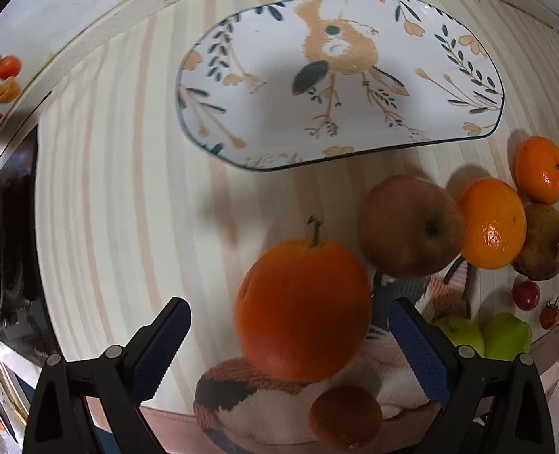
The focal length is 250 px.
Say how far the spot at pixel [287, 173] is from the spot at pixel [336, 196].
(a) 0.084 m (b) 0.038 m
(b) 0.038 m

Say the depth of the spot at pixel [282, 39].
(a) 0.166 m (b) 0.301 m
(a) 0.166 m

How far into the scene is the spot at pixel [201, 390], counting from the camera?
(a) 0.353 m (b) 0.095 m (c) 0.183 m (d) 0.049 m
(c) 0.183 m

